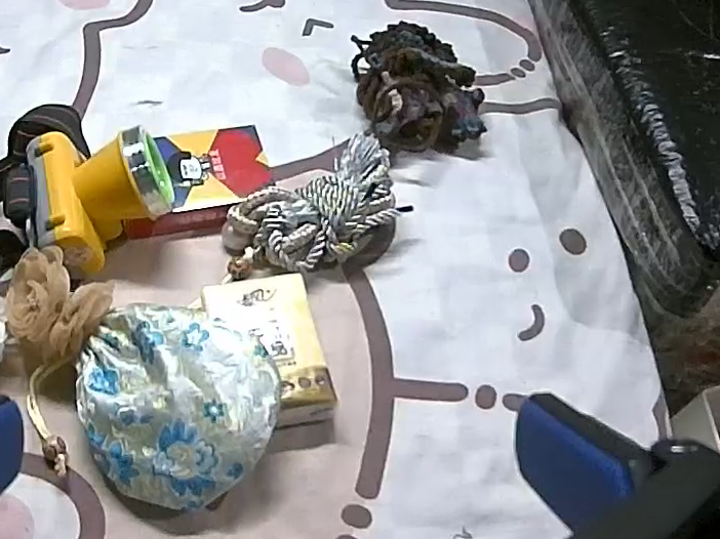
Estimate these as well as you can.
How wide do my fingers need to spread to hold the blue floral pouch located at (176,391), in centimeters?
Roughly 9.5 cm.

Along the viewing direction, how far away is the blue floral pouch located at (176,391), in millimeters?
333 mm.

